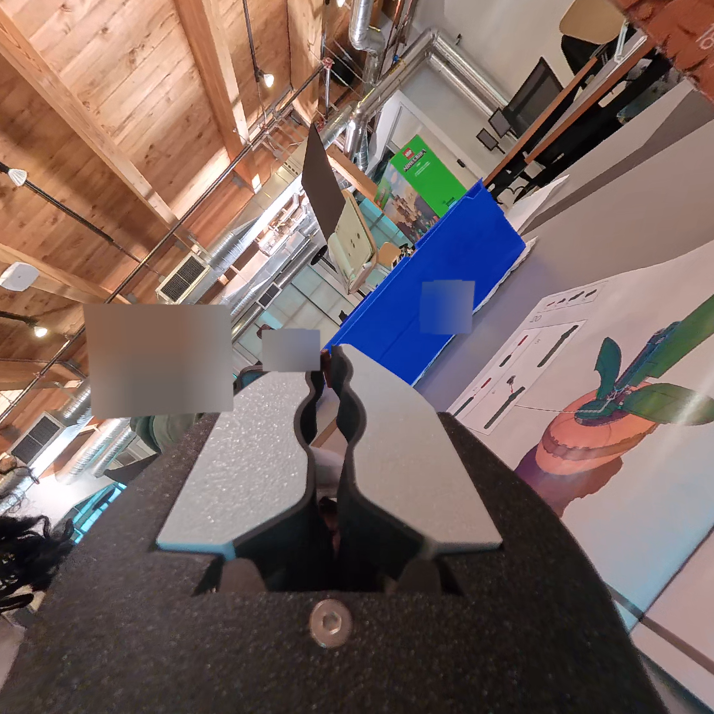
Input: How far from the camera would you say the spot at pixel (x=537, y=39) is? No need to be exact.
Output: Somewhere near 4.44 metres.
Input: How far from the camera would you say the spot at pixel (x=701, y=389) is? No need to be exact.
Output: Somewhere near 0.12 metres.
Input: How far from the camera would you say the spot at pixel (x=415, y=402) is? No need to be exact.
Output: Somewhere near 0.10 metres.
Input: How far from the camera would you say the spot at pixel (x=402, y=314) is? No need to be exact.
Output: Somewhere near 0.42 metres.
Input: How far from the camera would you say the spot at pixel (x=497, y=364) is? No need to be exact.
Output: Somewhere near 0.29 metres.
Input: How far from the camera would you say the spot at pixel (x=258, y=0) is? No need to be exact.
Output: Somewhere near 3.52 metres.
